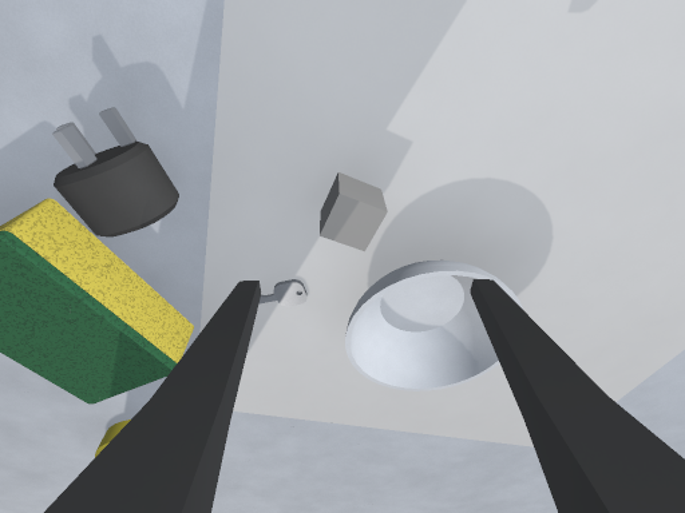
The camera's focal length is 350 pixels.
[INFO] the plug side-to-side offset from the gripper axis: left by 10.4 cm
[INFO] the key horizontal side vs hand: left
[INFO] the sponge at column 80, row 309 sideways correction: left by 14.4 cm
